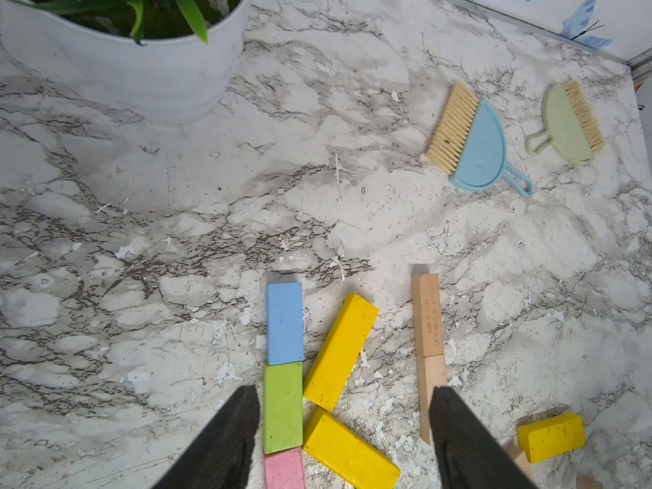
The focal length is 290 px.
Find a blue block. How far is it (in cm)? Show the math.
Pixel: (283, 294)
Edges: (267, 324), (303, 323)
Size in pixels = sqrt((303 - 267)^2 + (324 - 323)^2) = 36 px
Real size ≈ 2.9 cm
Depth = focal length * real size / size in pixels = 290 * 2.9 / 36 = 23.4 cm
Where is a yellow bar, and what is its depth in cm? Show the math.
Pixel: (339, 352)
Edges: (323, 343), (356, 359)
Size in pixels = sqrt((356 - 323)^2 + (359 - 343)^2) = 37 px
Real size ≈ 3.2 cm
Depth = focal length * real size / size in pixels = 290 * 3.2 / 37 = 25.1 cm
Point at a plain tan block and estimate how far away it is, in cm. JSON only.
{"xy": [423, 281], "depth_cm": 29.7}
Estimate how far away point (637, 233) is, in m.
0.468
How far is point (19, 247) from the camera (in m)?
0.201
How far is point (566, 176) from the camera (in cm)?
42.4
